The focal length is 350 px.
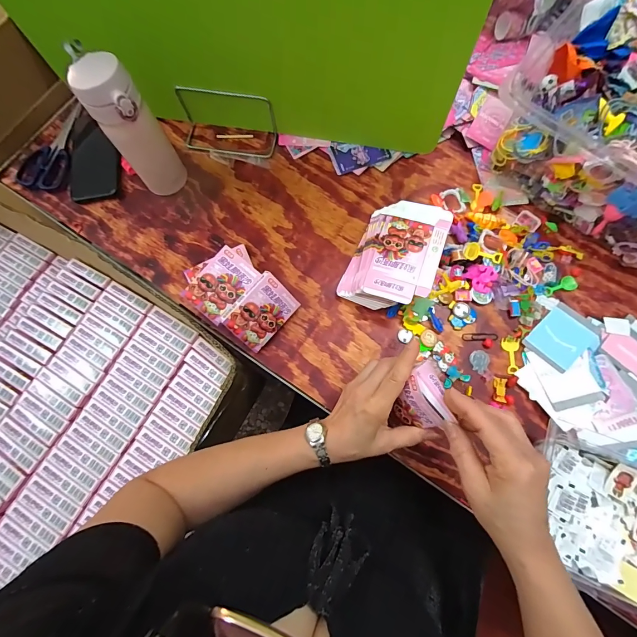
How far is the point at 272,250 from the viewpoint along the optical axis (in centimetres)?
54.1

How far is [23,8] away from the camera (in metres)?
0.496

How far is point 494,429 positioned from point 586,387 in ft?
0.792

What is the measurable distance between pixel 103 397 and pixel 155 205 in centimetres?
31.3

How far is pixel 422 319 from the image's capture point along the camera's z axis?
50.3 centimetres

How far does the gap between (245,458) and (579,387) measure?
1.381 ft

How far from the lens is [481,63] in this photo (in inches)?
22.67

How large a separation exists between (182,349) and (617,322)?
0.632m

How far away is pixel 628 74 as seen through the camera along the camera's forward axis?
1.433 ft

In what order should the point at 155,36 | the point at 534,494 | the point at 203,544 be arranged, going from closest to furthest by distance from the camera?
the point at 534,494 → the point at 203,544 → the point at 155,36

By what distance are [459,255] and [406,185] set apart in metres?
0.147

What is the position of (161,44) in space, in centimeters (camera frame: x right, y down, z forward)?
(-32.7, -57.0, 73.5)

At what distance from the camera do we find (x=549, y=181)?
0.495 meters

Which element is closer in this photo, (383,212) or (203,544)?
(203,544)

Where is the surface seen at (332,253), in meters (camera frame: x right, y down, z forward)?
(0.021, -0.098, 0.535)

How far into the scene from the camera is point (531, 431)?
18.02 inches

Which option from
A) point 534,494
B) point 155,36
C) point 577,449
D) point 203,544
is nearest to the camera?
point 534,494

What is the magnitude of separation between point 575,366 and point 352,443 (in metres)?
0.322

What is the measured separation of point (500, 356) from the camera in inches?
19.01

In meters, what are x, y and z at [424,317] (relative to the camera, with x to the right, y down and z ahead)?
(0.151, -0.001, 0.503)

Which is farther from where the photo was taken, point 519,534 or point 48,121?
point 48,121

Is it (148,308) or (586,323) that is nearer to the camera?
(586,323)

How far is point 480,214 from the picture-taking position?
0.528 meters
